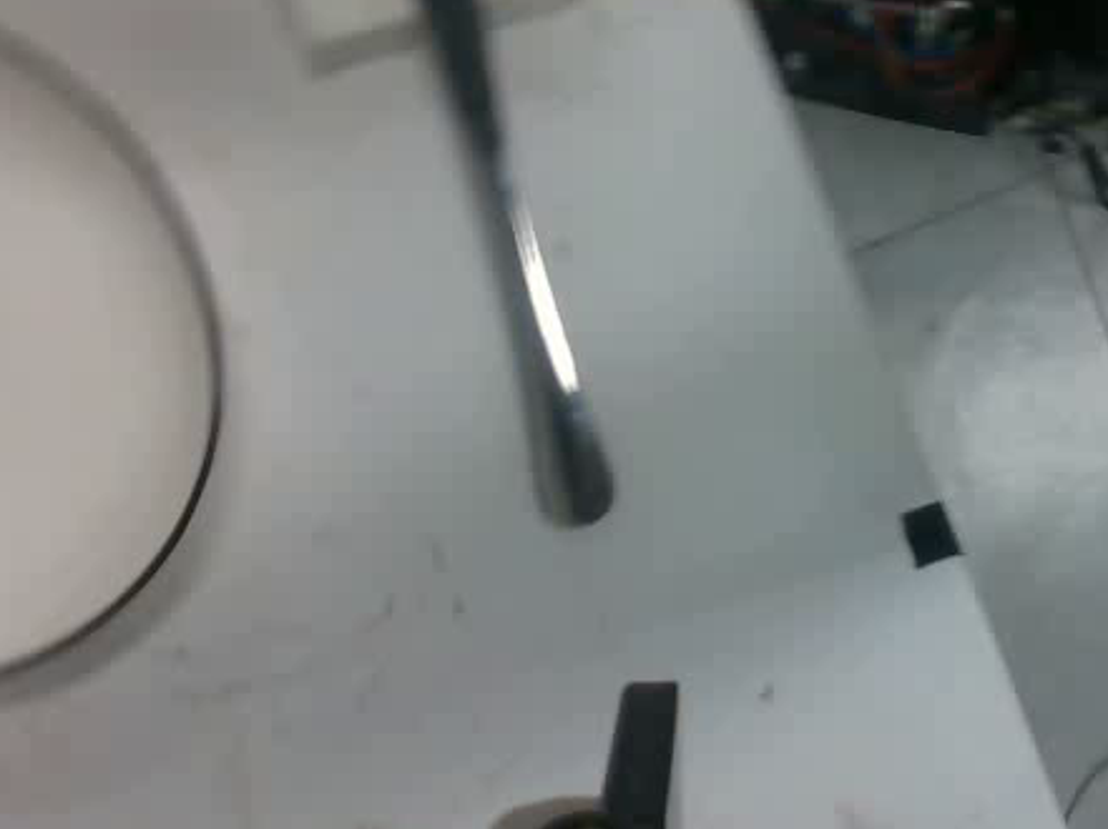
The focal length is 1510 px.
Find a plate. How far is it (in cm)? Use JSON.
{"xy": [104, 476], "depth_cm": 40.8}
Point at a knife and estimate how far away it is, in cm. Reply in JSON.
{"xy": [541, 355], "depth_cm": 41.6}
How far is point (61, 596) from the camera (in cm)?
41.5
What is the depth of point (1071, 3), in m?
0.735
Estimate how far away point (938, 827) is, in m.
0.466
